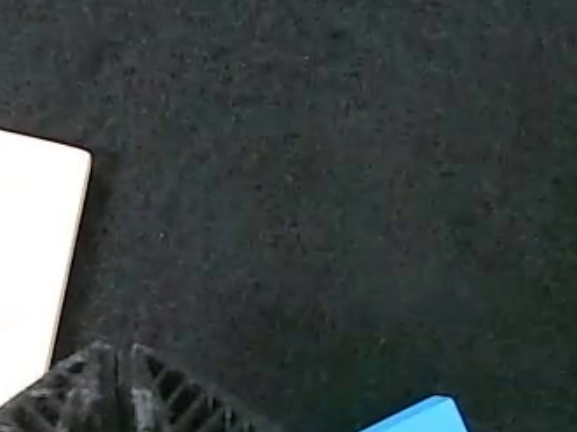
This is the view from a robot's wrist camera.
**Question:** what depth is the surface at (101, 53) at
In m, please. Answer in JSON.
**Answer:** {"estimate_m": 0.165}

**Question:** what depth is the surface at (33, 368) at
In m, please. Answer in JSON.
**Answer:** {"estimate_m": 0.151}

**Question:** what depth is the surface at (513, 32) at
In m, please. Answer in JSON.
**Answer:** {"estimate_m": 0.186}

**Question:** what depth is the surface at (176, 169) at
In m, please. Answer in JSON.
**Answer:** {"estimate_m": 0.165}

